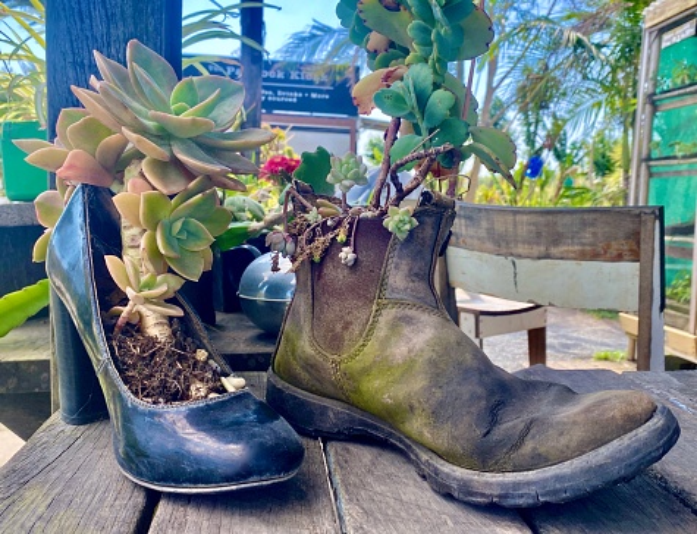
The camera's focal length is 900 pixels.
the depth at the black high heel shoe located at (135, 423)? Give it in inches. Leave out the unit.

23.9

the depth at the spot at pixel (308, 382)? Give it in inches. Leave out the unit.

28.7

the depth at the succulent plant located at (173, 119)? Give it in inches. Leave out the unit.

24.7

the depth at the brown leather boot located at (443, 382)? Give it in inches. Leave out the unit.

25.2

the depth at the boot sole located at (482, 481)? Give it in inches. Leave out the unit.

23.3

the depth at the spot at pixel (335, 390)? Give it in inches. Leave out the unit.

27.9

